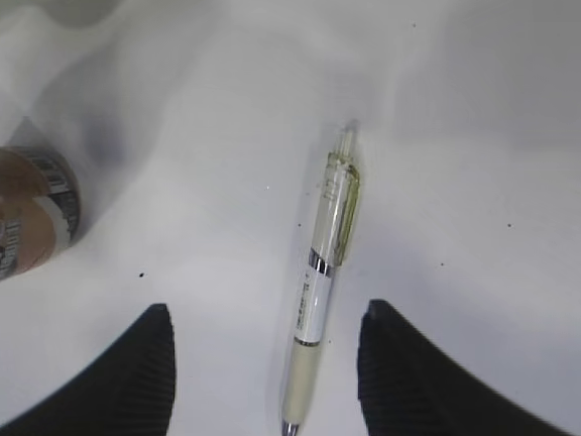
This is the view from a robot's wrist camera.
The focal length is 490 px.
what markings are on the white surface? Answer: it has small dark specks scattered across it.
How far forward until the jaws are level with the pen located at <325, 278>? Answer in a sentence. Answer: Moving straight along its axis, the tool tip reaches the level of the pen located at <325, 278> after 8.4 cm.
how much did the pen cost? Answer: can't tell from the photo
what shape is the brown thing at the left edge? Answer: it looks rounded, like a cylinder.
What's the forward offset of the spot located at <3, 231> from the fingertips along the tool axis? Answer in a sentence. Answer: Measured along the approach axis, the fingertips are short of the spot located at <3, 231> by 6.9 cm.
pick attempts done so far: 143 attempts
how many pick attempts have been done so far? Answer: 143 attempts have been done so far.
